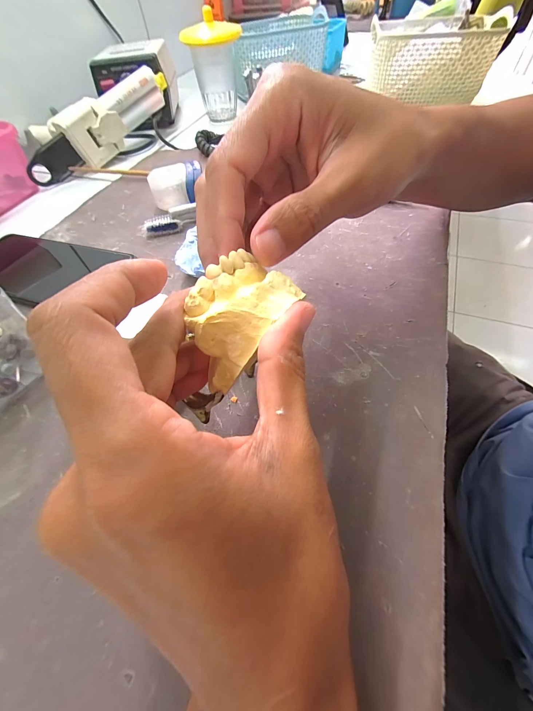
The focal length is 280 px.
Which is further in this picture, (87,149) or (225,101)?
(225,101)

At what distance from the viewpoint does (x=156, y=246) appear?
0.902ft

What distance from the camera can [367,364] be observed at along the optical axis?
184 mm

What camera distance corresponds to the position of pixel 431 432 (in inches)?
6.12

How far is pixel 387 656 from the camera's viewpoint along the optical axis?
10.8 centimetres

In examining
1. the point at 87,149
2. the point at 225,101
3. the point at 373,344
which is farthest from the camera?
the point at 225,101

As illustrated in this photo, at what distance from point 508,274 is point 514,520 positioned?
4.730 ft

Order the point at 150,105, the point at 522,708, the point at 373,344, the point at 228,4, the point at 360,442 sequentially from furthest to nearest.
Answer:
the point at 228,4 > the point at 150,105 > the point at 522,708 > the point at 373,344 > the point at 360,442

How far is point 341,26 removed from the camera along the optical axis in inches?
21.31

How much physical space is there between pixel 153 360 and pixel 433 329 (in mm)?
186

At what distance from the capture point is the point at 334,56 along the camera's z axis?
0.557 m

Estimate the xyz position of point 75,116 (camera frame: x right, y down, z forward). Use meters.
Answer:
(-0.233, -0.291, 0.338)

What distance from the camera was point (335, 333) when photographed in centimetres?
19.9

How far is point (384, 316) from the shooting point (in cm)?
20.5

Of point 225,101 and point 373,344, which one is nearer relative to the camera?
point 373,344

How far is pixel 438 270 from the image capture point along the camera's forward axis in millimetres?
230

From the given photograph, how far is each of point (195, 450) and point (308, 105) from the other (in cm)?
14.0

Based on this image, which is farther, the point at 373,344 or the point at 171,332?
the point at 373,344

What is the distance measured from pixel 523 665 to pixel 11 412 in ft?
1.671

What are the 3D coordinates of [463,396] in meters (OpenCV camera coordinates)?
(0.320, 0.067, 0.452)

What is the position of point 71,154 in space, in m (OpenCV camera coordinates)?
(-0.255, -0.262, 0.363)
